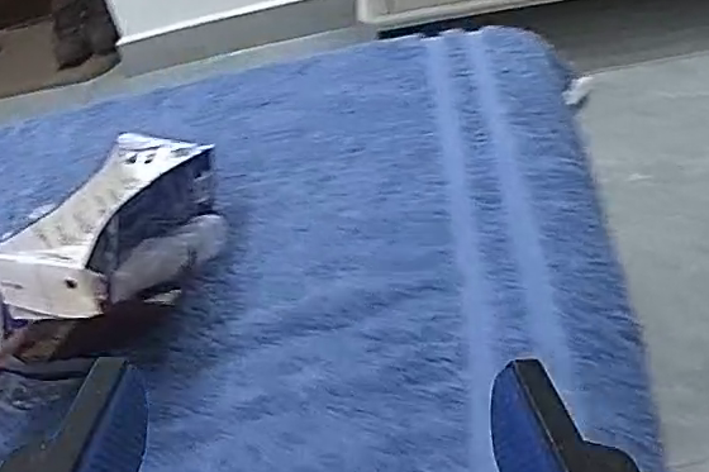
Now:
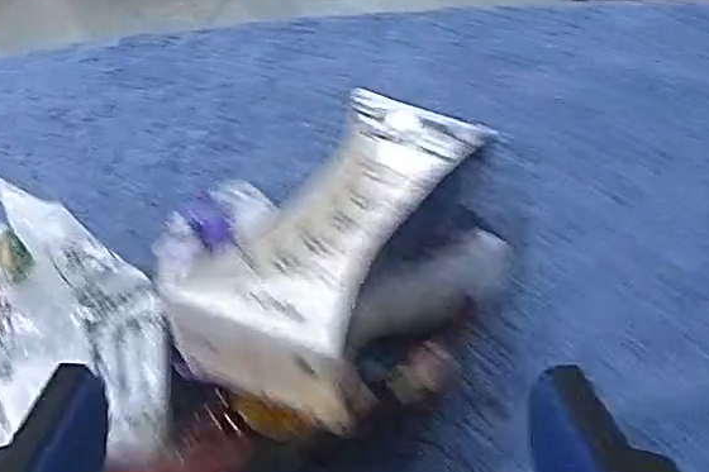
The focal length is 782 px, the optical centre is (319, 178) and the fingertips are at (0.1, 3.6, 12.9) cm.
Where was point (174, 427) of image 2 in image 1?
[8, 358]
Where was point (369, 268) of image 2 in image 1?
[117, 230]
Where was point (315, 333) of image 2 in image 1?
[76, 264]
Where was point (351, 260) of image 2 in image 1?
[103, 225]
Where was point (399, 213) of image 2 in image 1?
[134, 197]
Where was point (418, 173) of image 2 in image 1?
[156, 176]
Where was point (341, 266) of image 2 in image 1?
[97, 231]
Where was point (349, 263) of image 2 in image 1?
[102, 227]
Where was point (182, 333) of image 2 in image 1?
[5, 289]
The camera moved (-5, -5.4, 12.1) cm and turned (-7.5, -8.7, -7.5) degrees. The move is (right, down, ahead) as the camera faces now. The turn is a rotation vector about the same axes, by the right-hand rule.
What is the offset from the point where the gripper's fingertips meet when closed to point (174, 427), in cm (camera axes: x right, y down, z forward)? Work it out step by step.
Same point in image 1: (8, 358)
Lens distortion: noticeable, but triangulation still works here
With the camera's turn undone = (8, 358) rotated by (7.5, 8.7, 7.5) degrees = (130, 215)
Parallax in y = 215 - 427 = -212 px
Pixels from centre = 215 - 178 = 37 px
Depth = (focal length * move down - pixels from centre * move ahead) / parallax = (782 * (-5.4) - 37 * 12.1) / (-212) = (-4222.8 - 447.7) / (-212) = -4670.5 / (-212) = 22.0 cm
Right of the camera ~ -4.3 cm
Down from the camera ~ 7.4 cm
From the fingertips = (right, down, depth) - fingertips = (-4.3, 7.4, 22.0) - (0.1, 3.6, 12.9) = (-4.4, 3.8, 9.1) cm
Between the fingers? no
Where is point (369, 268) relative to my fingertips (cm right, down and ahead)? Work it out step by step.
Same point in image 1: (117, 230)
Lens distortion: small
With the camera's turn undone = (117, 230) rotated by (7.5, 8.7, 7.5) degrees = (241, 109)
Parallax in y = 109 - 268 = -159 px
Pixels from centre = 109 - 178 = -69 px
Depth = (focal length * move down - pixels from centre * move ahead) / parallax = (782 * (-5.4) - (-69) * 12.1) / (-159) = (-4222.8 - (-834.9)) / (-159) = -3387.9 / (-159) = 21.3 cm
Right of the camera = (x - centre x) * depth / focal length = (369 - 319) * 21.3 / 782 = 1.4 cm
Down from the camera = (y - centre y) * depth / focal length = (268 - 178) * 21.3 / 782 = 2.5 cm
From the fingertips = (right, down, depth) - fingertips = (1.4, 2.5, 21.3) - (0.1, 3.6, 12.9) = (1.3, -1.1, 8.4) cm
Between the fingers? no
